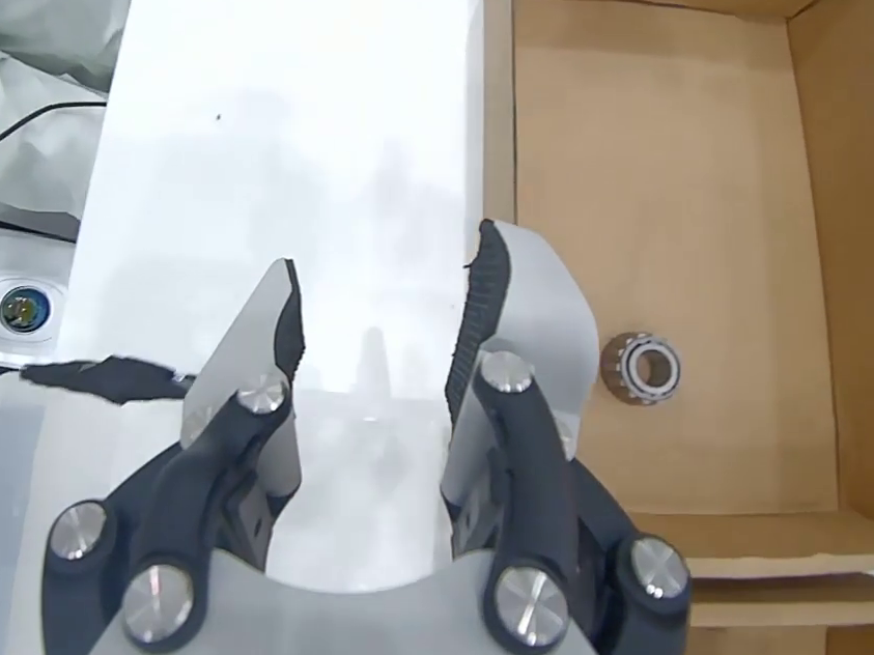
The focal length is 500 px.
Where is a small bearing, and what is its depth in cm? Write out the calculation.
Position in the image: (641, 368)
Edge pixels: (640, 332), (640, 405)
Apparent span = 405 - 332 = 73 px
Actual span: about 3.7 cm
Depth = focal length * actual span / apparent span = 500 * 3.7 / 73 = 25.3 cm
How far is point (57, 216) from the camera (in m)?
0.494
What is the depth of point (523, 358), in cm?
9.0
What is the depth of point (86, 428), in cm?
25.2
